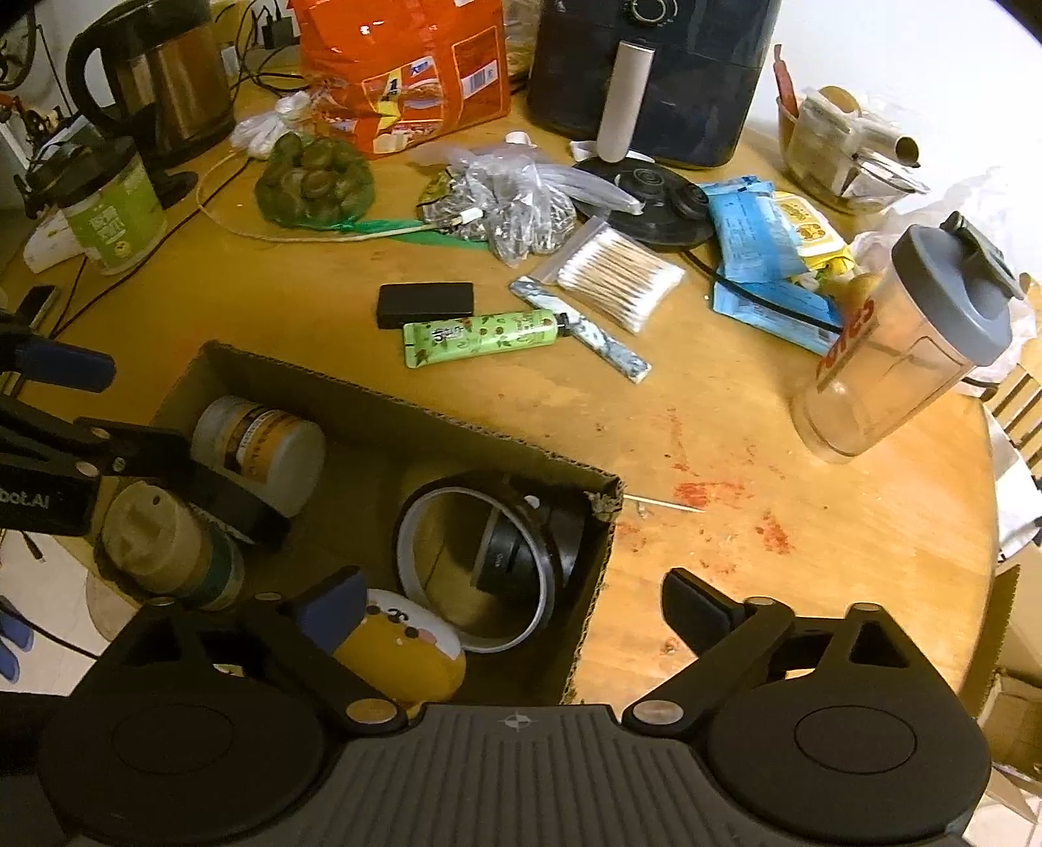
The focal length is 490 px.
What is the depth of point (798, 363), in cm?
34.5
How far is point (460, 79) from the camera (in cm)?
37.3
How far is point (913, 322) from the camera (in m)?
0.190
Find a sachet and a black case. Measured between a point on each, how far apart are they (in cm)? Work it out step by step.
Sachet: at (586, 331), depth: about 32.4 cm
Black case: at (428, 304), depth: about 31.9 cm
Offset across the image: about 10.9 cm
Depth offset = 32.4 - 31.9 = 0.5 cm
Distance = sqrt(offset across the image^2 + depth offset^2) = sqrt(10.9^2 + 0.5^2) = 10.9 cm
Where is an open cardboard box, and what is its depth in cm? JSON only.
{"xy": [390, 407], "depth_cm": 21.8}
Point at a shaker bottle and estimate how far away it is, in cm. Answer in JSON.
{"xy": [912, 339], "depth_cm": 19.6}
